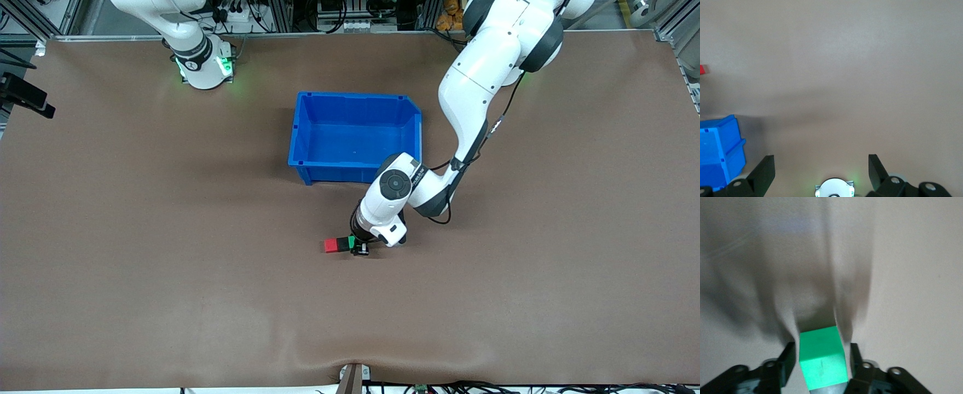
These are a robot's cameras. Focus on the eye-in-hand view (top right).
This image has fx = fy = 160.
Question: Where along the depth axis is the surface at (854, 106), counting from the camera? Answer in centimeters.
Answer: 68.3 cm

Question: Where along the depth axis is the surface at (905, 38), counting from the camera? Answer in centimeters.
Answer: 62.5 cm

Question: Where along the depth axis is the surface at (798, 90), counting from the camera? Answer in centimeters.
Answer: 66.7 cm

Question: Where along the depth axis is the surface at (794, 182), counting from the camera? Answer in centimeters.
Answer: 76.5 cm

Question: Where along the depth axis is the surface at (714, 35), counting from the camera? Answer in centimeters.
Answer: 61.8 cm

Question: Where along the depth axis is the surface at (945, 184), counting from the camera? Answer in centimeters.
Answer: 77.3 cm

